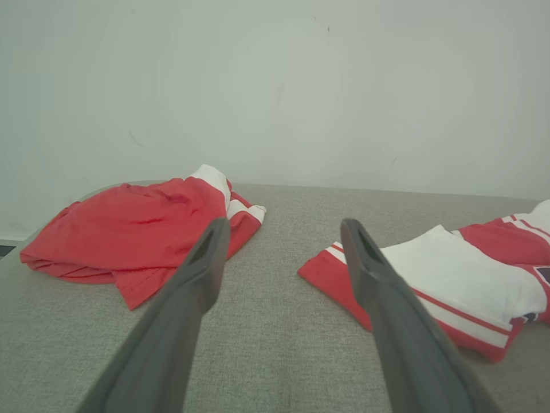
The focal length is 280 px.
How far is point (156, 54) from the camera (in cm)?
54.2
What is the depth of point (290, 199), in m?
0.420
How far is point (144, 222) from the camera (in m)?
0.305
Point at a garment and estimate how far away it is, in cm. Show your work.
Position in the image: (120, 238)
Opposite edges: (61, 278), (231, 186)
Size in the image = √((231 − 61)² + (278 − 186)²) = 193 px
Physical size ≈ 19.7 cm
Distance = focal length × physical size / size in the image = 280 × 19.7 / 193 = 28.6 cm
